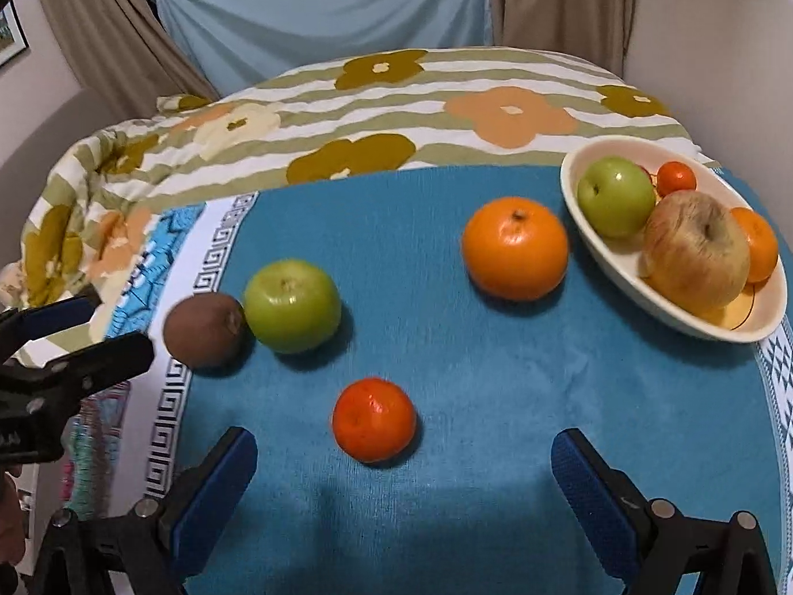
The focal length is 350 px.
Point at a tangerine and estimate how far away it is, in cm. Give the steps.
Position in the image: (375, 420)
Edges: (338, 397), (409, 445)
Size in the image = √((409 − 338)² + (445 − 397)²) = 86 px
True size ≈ 3.8 cm
Depth = focal length × true size / size in the image = 350 × 3.8 / 86 = 15.5 cm
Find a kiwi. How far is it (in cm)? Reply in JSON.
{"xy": [202, 330], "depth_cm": 18.2}
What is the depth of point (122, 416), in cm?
19.4
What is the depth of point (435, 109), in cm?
65.8
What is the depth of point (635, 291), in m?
0.158
